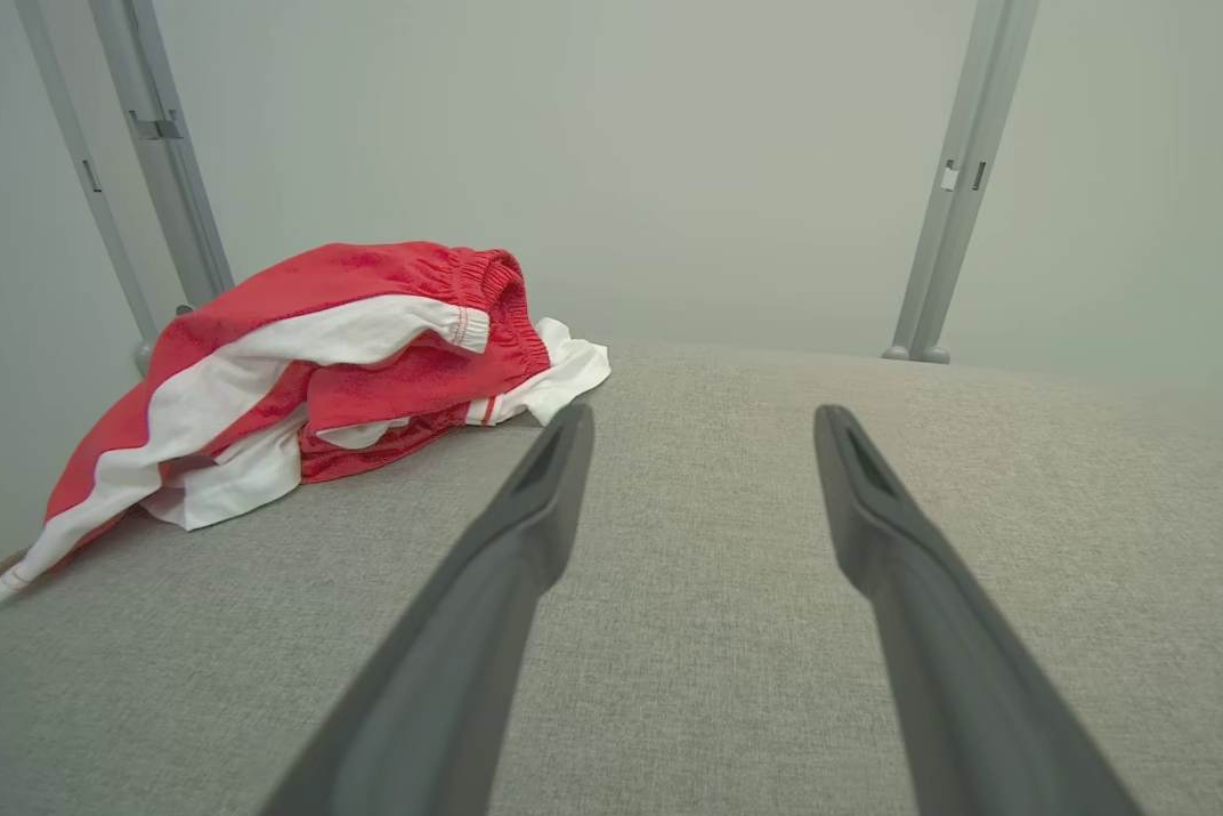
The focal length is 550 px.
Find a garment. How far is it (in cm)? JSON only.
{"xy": [333, 364], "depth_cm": 26.2}
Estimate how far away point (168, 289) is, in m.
0.681
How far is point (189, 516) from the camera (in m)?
0.256
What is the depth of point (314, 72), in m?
0.616
